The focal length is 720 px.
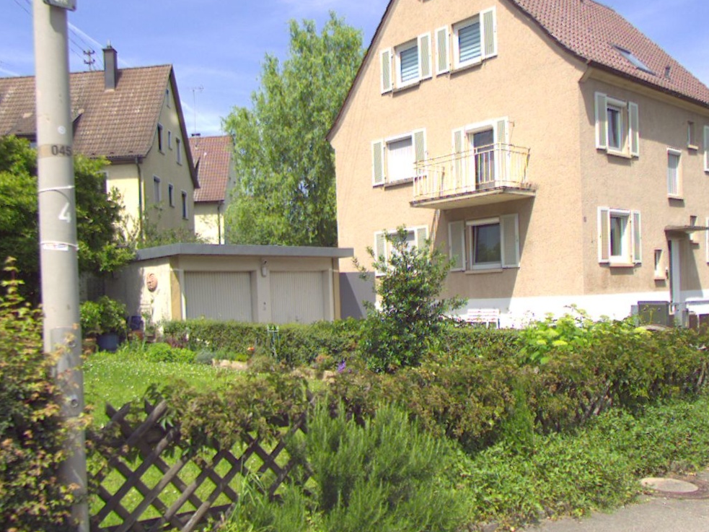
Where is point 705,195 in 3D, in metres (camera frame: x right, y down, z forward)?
(10.50, -2.01, 22.62)

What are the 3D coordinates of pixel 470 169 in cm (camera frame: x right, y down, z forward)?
(289, -229, 1844)

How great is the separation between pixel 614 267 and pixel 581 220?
1773 mm

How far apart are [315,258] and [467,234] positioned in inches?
171

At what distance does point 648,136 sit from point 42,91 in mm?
19837

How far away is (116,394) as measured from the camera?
31.2ft

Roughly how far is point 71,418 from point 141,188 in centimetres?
2627

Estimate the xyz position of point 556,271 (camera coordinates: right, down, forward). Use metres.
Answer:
(4.97, 0.16, 18.23)

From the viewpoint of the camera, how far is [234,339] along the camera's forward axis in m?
14.5

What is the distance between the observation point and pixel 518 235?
62.1 feet

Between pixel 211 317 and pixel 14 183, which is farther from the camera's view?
pixel 211 317

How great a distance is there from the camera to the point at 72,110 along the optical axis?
2910mm

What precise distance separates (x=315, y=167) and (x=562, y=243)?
13.8 m

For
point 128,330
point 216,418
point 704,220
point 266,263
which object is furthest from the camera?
point 704,220

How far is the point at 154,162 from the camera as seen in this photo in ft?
113

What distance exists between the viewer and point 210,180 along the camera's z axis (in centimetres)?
5066

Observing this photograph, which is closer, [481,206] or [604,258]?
[604,258]

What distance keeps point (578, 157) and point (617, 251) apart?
3719 mm

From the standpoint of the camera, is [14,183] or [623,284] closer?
[14,183]

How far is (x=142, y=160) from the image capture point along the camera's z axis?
1282 inches

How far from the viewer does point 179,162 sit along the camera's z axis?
39.0 metres

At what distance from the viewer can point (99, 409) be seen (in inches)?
315

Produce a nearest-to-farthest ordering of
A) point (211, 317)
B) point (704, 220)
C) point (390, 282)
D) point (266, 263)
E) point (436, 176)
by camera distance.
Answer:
point (390, 282) < point (211, 317) < point (266, 263) < point (436, 176) < point (704, 220)
